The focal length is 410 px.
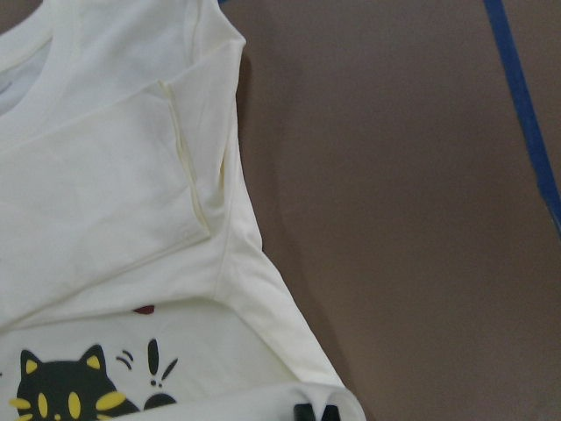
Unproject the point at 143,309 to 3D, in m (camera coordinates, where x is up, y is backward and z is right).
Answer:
(-0.076, -0.307, -0.105)

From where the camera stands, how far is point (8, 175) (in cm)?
33.4

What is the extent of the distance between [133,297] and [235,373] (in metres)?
0.10

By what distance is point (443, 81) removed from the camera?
0.26 metres

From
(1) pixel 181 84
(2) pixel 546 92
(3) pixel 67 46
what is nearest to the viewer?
(2) pixel 546 92

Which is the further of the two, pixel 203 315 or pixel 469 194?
pixel 203 315

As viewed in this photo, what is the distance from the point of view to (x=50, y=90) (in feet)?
1.05

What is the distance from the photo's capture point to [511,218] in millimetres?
254

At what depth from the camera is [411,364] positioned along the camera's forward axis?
0.880ft

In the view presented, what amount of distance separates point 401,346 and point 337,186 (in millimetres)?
114

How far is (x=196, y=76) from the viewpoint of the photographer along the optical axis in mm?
285

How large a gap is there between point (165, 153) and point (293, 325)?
0.16m

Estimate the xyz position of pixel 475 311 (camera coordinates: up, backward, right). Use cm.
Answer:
(-6.6, -25.9, 12.4)

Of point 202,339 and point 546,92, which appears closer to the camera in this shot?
point 546,92

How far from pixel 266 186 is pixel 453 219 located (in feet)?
0.41

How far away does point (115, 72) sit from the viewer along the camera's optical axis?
305mm

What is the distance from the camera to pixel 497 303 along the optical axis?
0.26m

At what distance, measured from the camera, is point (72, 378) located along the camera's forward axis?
322mm

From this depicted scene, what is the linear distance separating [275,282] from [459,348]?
0.13 m

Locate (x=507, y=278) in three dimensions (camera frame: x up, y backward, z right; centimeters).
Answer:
(-4.4, -25.5, 14.2)

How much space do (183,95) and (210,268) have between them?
12.7cm

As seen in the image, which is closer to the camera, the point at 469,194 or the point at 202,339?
the point at 469,194

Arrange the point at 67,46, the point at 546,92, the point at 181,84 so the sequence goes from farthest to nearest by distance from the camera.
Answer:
1. the point at 67,46
2. the point at 181,84
3. the point at 546,92
